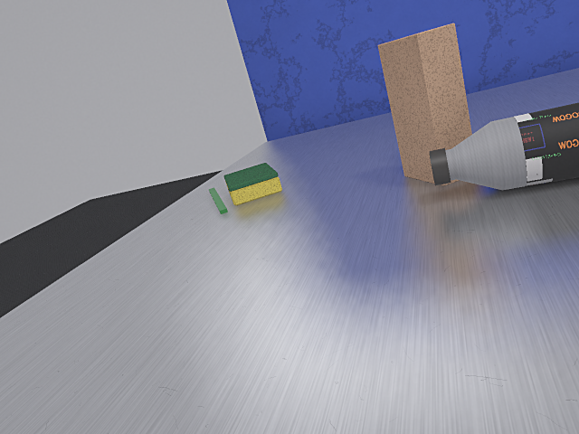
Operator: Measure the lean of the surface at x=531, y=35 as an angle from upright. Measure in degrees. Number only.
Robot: 0
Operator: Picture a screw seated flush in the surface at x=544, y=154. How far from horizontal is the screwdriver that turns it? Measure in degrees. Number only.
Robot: 4
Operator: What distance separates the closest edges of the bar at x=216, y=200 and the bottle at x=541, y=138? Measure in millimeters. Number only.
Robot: 256
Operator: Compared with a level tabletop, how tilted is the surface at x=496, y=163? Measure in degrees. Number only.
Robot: 87
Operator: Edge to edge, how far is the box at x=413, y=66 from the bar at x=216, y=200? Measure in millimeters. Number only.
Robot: 213
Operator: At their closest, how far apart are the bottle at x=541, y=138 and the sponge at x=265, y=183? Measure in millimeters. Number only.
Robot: 222
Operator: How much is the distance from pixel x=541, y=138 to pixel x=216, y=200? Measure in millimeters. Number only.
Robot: 399
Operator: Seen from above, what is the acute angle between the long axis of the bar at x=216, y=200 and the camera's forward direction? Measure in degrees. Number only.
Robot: 10
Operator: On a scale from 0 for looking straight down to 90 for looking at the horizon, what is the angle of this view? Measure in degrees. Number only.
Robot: 73
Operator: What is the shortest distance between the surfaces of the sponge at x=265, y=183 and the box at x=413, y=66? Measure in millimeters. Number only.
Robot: 160
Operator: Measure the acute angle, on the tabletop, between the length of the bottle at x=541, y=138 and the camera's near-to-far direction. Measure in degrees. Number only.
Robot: 70
